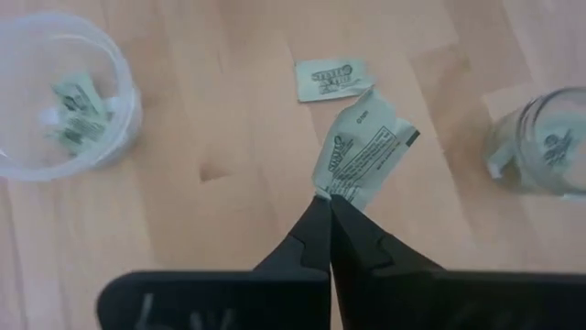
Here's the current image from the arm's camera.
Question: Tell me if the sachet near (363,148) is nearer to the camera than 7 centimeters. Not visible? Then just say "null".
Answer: No.

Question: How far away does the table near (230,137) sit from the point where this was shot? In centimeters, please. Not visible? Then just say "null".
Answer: 23.1

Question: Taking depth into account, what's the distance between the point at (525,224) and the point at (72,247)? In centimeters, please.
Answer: 34.2

